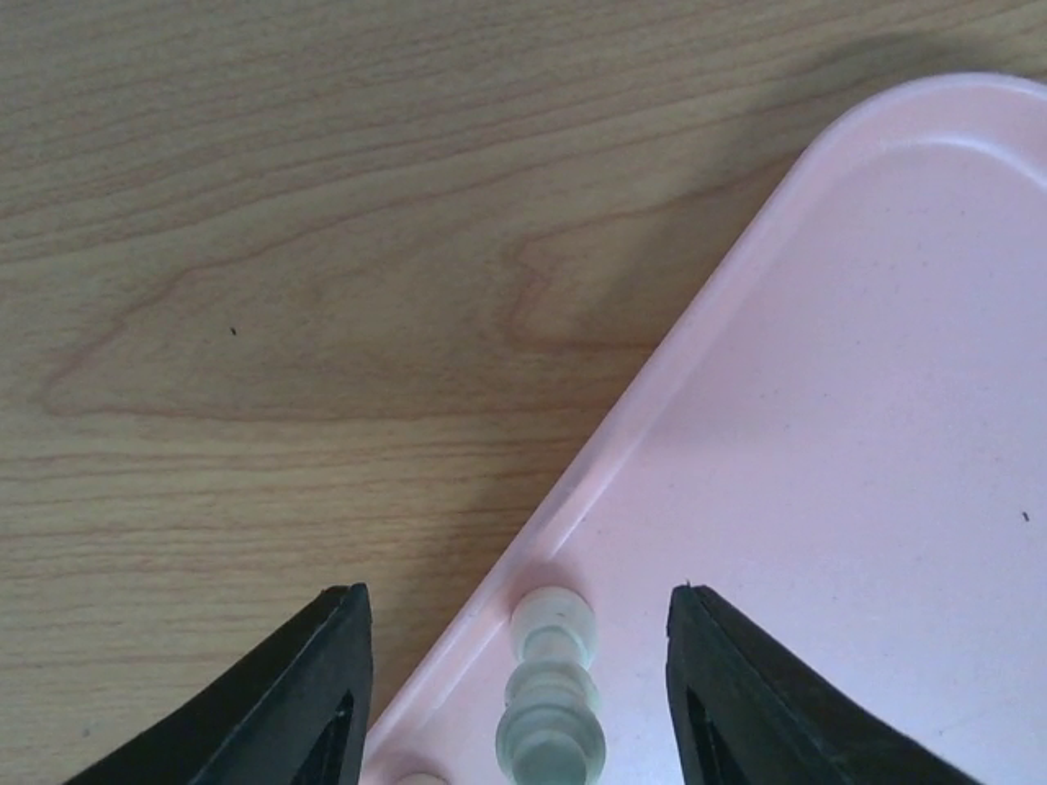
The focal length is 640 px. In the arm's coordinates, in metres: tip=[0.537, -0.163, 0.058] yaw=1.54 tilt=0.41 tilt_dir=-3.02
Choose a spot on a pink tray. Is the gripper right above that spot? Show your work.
Pink tray: at (823, 453)
Spot straight below the gripper: (533, 562)
Error right in the image ~ 0.058 m
Error up in the image ~ 0.022 m
Image right, in the arm's axes = (cos(yaw), sin(yaw)) = (cos(1.54), sin(1.54)) = (0.031, 1.000)
Image up, in the arm's axes = (-sin(yaw), cos(yaw)) = (-1.000, 0.031)
Move = error right * image right + error up * image up = 0.058 * (0.031, 1.000) + 0.022 * (-1.000, 0.031) = (-0.020, 0.059) m
New position = tip + move = (0.537, -0.163) + (-0.020, 0.059) = (0.517, -0.104) m
Length of the move = sqrt((-0.020)**2 + 0.059**2) = 0.062 m
Lined up (within 0.02 m)? 0.062 >= 0.02, so no
